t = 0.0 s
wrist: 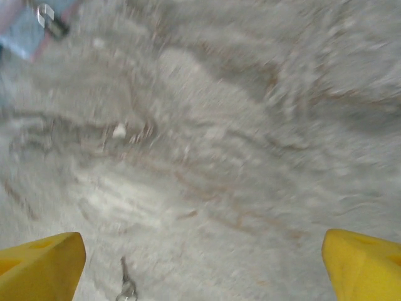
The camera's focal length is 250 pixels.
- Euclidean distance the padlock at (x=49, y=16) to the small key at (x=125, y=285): 45.4 cm
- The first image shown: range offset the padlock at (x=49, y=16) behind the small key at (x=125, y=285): 17.4 cm
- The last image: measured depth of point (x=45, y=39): 45.1 cm
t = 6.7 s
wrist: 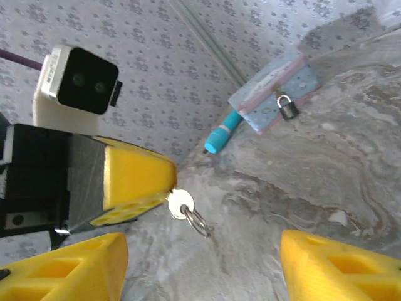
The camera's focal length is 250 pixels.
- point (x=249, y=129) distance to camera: 59.9 cm
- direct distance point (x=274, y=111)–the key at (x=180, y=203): 43.4 cm
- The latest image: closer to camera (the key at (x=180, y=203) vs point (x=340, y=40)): the key at (x=180, y=203)
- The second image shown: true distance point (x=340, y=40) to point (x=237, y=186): 43.8 cm
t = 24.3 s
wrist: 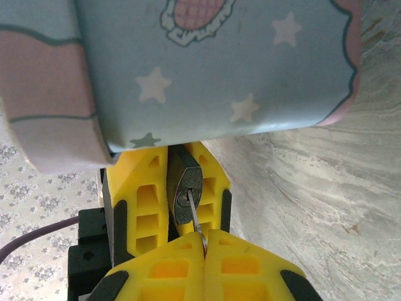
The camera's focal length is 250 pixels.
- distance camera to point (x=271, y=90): 6.6 cm
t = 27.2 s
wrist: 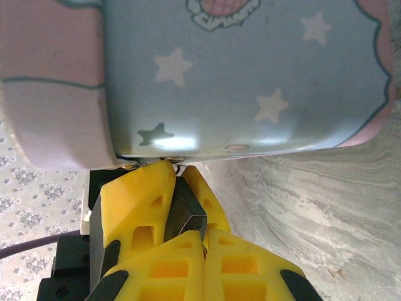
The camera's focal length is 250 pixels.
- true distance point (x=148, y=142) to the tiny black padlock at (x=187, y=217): 3.9 cm
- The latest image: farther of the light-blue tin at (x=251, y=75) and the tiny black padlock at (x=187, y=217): the tiny black padlock
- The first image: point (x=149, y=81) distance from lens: 32.8 cm
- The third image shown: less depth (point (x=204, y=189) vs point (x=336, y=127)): point (x=336, y=127)
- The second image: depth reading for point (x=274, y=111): 52.2 cm
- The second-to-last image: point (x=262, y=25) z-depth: 6.0 cm
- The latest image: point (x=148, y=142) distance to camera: 7.1 cm
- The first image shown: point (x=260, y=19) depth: 29.3 cm
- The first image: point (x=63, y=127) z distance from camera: 36.5 cm
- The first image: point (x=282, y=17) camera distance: 28.2 cm
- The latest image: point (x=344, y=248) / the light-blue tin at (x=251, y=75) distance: 9.4 cm
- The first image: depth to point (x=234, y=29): 30.2 cm
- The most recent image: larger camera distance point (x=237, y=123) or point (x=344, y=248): point (x=344, y=248)
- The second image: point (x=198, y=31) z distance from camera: 82.1 cm
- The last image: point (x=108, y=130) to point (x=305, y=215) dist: 11.3 cm
